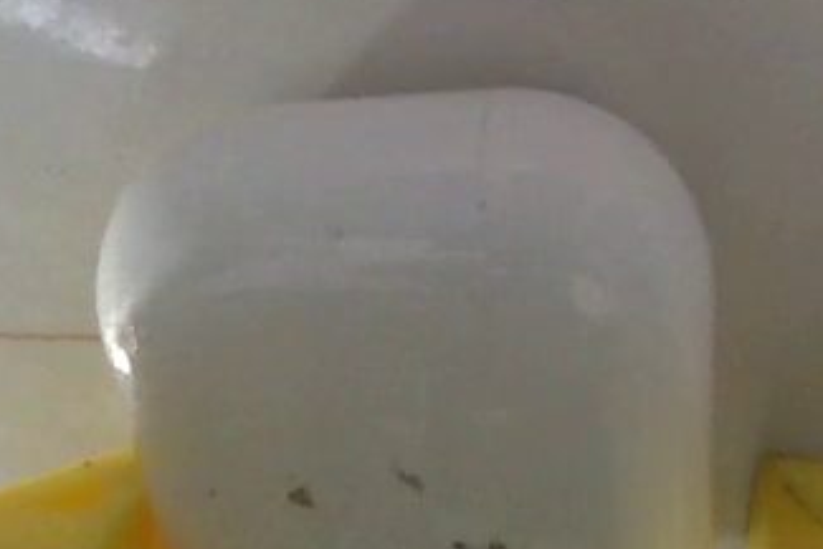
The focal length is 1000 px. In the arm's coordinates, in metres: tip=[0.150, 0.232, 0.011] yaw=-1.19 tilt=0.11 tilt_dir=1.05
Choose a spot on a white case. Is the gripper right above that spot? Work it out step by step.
White case: pixel (416, 398)
Going straight down, the gripper lands at: (475, 499)
Error right in the image ≈ -0.003 m
Error up in the image ≈ 0.026 m
Image right, in the arm's axes = (cos(yaw), sin(yaw)) = (cos(-1.19), sin(-1.19)) = (0.372, -0.928)
Image up, in the arm's axes = (-sin(yaw), cos(yaw)) = (0.928, 0.372)
Move = error right × image right + error up × image up = -0.003 × (0.372, -0.928) + 0.026 × (0.928, 0.372) = (0.023, 0.012) m
Goal = tip + move = (0.150, 0.232) + (0.023, 0.012) = (0.173, 0.244) m
Distance to move = √(0.023² + 0.012²) = 0.026 m
Lined up (within 0.02 m)? 0.026 ≥ 0.02, so no
